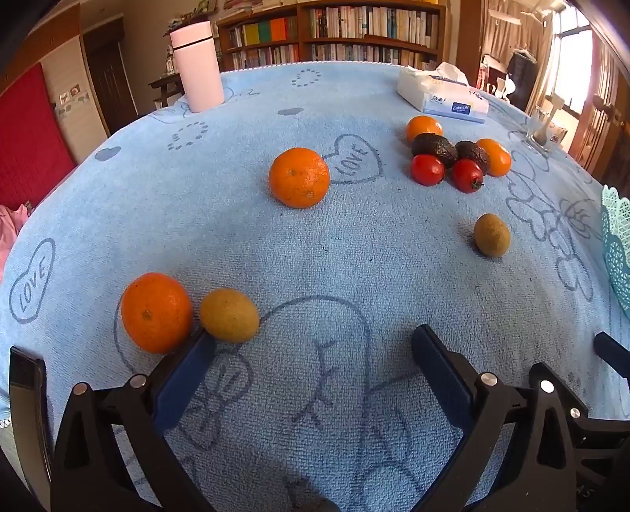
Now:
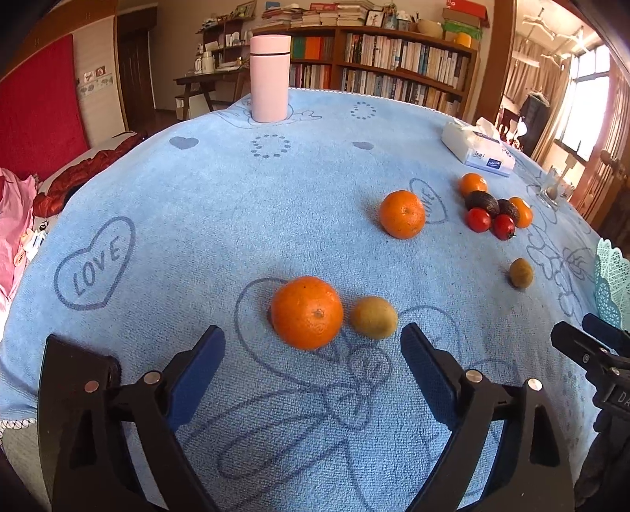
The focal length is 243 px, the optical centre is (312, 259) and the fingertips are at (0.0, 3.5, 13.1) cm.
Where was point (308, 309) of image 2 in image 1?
[137, 311]
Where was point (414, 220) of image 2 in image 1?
[304, 182]
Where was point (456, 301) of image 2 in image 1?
[373, 286]
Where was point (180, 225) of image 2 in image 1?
[88, 237]
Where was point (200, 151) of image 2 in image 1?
[119, 159]
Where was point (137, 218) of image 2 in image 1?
[57, 238]
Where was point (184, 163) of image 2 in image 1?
[102, 175]
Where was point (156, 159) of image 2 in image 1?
[79, 178]
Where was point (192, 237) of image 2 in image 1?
[94, 246]
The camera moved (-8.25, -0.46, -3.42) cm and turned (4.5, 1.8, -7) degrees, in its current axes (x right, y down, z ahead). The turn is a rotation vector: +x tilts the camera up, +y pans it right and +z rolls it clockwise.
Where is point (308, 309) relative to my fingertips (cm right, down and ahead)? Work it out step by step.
Same point in image 1: (137, 311)
Lens distortion: too large to triangulate
Estimated depth: about 11.6 cm
Right of the camera = (x - centre x) * depth / focal length = (308 - 312) * 11.6 / 243 = -0.2 cm
Down from the camera = (y - centre y) * depth / focal length = (309 - 259) * 11.6 / 243 = 2.4 cm
From the fingertips = (right, down, depth) - fingertips = (-0.2, 2.4, 11.6) - (0.0, 3.5, 13.1) = (-0.2, -1.1, -1.5) cm
If I closed now, would that point be between the fingertips? maybe
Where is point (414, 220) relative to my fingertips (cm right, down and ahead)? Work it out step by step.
Same point in image 1: (304, 182)
Lens distortion: small
Corrected for the turn = (304, 182) rotated by (-4.5, -1.8, 7) degrees = (305, 202)
Disparity in x = 305 - 414 = -109 px
Pixels from centre = 305 - 312 = -7 px
Depth = (focal length * move right - pixels from centre * move ahead) / disparity = (243 * (-8.25) - (-7) * (-3.42)) / (-109) = (-2004.75 - 23.94) / (-109) = -2028.69 / (-109) = 18.6 cm
Right of the camera: about 8.3 cm
Down from the camera: about -3.2 cm
From the fingertips = (right, down, depth) - fingertips = (8.3, -3.2, 18.6) - (0.0, 3.5, 13.1) = (8.3, -6.7, 5.5) cm
If I closed now, would that point be between the fingertips? no
